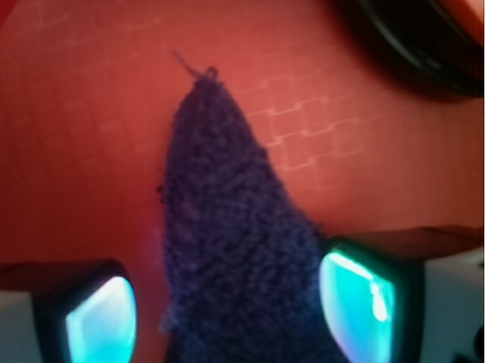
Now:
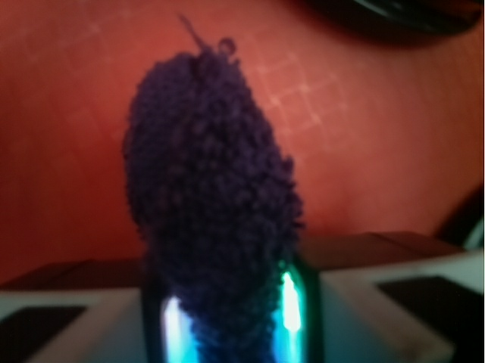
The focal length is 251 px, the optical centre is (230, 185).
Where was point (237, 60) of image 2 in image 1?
moved
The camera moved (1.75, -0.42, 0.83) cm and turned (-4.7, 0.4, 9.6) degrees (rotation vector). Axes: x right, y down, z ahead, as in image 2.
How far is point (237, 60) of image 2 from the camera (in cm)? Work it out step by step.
Same point in image 1: it moved, so can't triangulate
Depth ~ 6.3 cm
